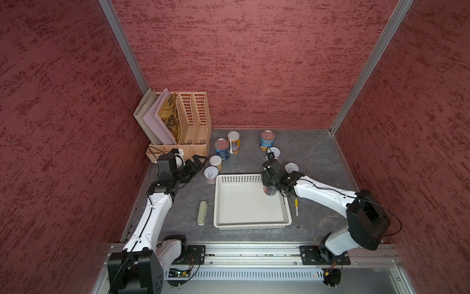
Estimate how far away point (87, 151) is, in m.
0.649
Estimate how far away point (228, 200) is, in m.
0.903
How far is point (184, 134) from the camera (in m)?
1.155
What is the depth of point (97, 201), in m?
0.695
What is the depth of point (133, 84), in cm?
93.1
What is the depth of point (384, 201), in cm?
82.6
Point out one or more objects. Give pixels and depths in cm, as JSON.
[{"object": "pink folder", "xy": [153, 118], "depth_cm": 88.1}, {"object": "yellow capped pen", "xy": [296, 200], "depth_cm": 89.9}, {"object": "beige folder", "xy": [150, 97], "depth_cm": 95.7}, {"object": "yellow black patterned magazine", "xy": [169, 113], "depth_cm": 100.4}, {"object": "beige oblong case", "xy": [203, 205], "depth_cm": 85.7}]
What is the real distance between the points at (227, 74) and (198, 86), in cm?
18.3
